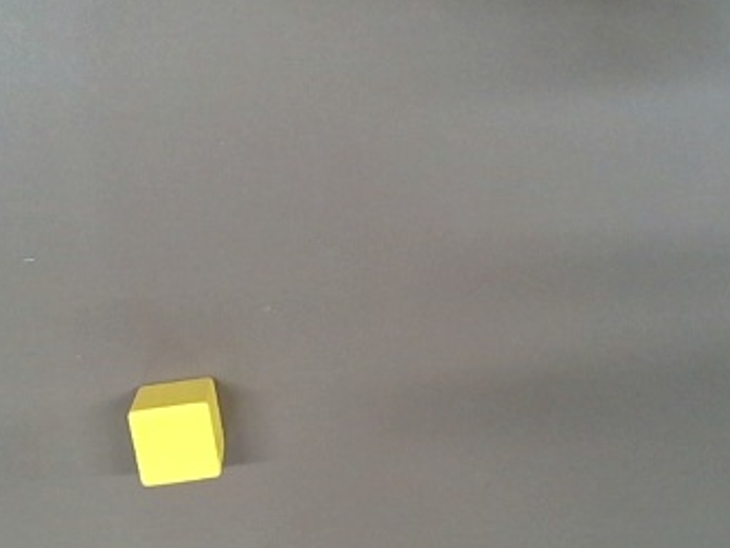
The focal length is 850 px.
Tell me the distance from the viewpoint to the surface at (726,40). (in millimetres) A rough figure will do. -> Roughly 531mm from the viewpoint.
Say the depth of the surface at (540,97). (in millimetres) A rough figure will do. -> Somewhere near 527mm.
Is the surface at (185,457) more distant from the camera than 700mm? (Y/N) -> N
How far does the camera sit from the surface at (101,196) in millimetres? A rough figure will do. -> It's 512mm away.
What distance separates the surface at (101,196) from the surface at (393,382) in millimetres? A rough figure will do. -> About 220mm.
